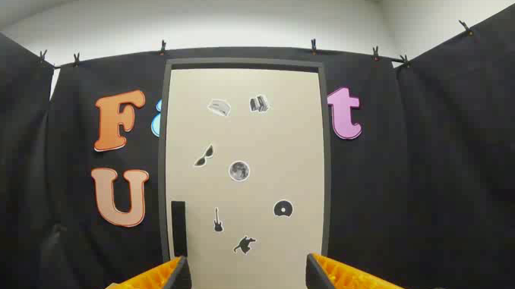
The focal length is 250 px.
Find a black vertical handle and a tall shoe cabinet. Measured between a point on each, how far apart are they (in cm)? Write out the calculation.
Black vertical handle: pixel (178, 227), depth ≈ 47.3 cm
Tall shoe cabinet: pixel (244, 199), depth ≈ 50.8 cm
Offset in the image plane ≈ 14.7 cm
Depth offset = 50.8 - 47.3 = 3.5 cm
Straight-line distance = √(offset in the image plane² + depth offset²) = √(14.7² + 3.5²) = 15.1 cm
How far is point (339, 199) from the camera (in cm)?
105.4
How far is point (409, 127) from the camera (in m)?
1.089
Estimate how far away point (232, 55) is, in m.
1.068
